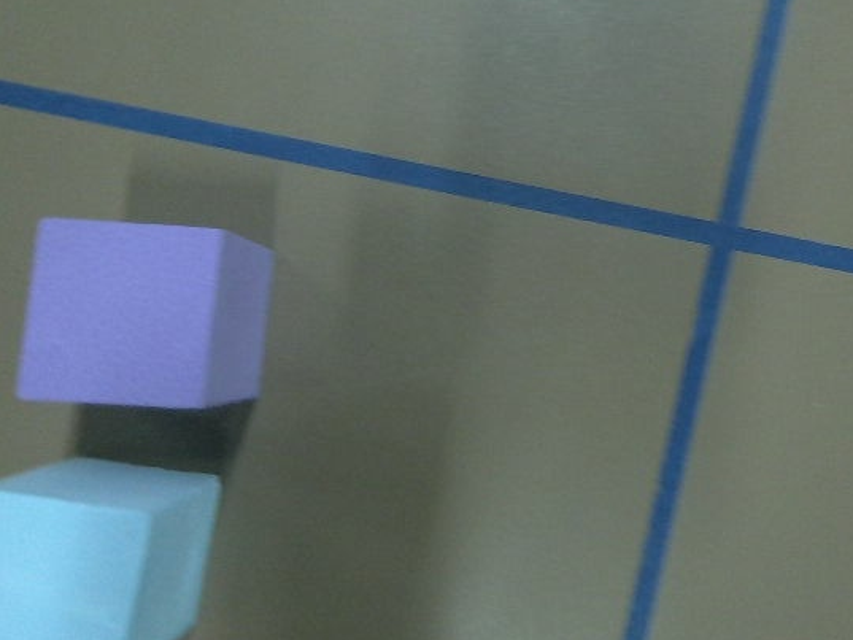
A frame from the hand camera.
* **grip width for the purple block located at column 145, row 313 (mm):** 82
